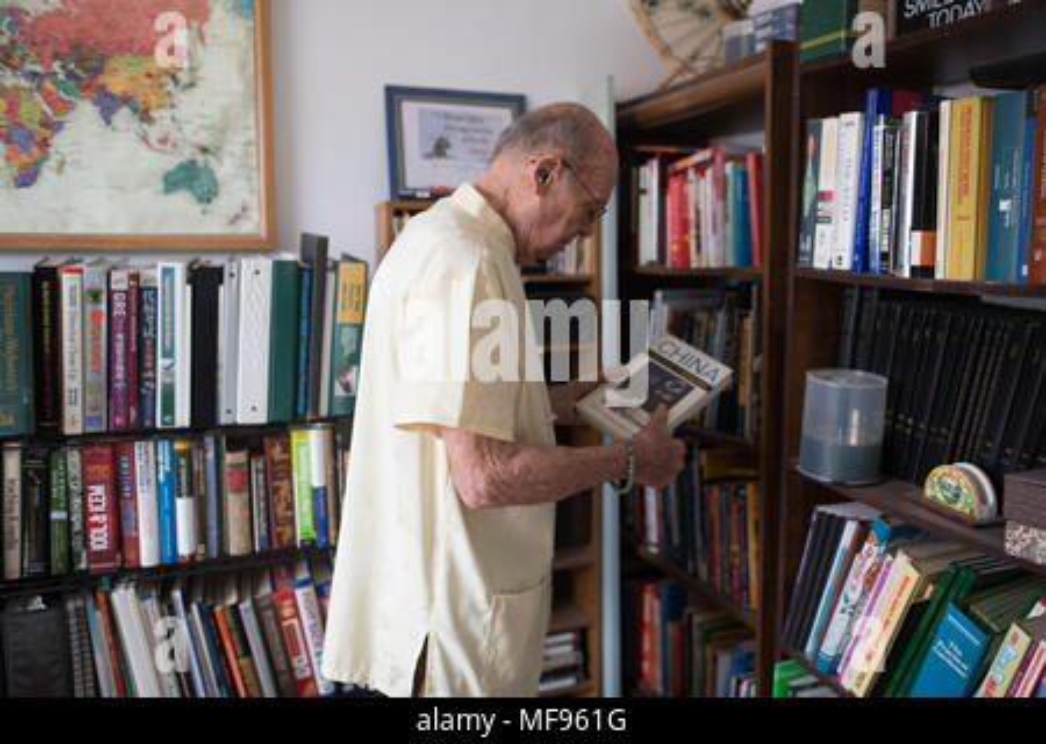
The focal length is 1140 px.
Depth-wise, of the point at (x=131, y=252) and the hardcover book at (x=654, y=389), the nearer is the hardcover book at (x=654, y=389).
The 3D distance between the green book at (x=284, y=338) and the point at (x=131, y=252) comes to 0.33 m.
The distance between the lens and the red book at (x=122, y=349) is 1.79 m.
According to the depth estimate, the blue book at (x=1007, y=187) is 1.43 m from the camera.
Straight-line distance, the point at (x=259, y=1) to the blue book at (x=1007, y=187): 1.27 m.
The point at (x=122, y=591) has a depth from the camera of 1.84 m.
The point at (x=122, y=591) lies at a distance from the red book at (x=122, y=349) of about 0.39 m.
